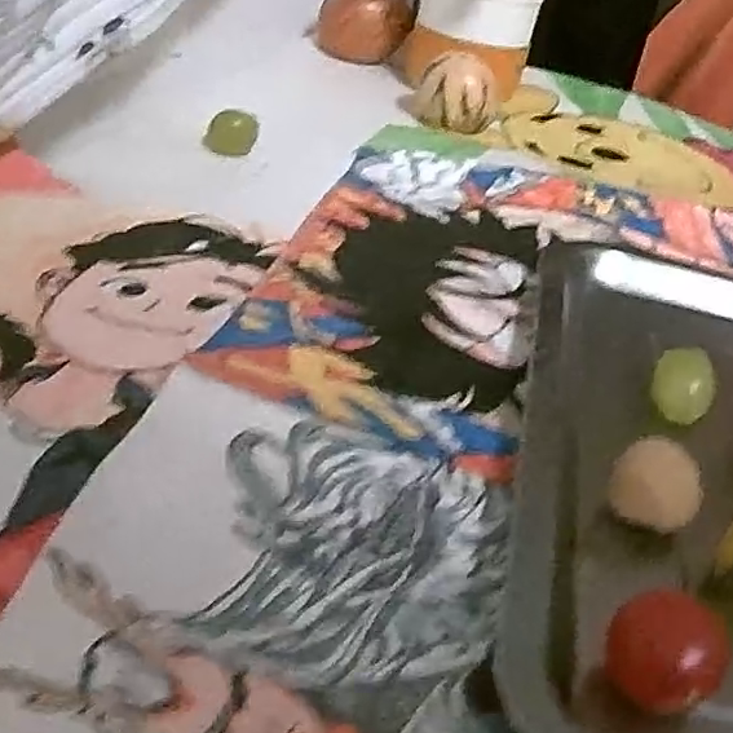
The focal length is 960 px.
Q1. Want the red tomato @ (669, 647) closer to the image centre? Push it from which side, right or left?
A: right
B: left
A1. A

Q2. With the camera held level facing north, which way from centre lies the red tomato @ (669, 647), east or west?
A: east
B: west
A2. A

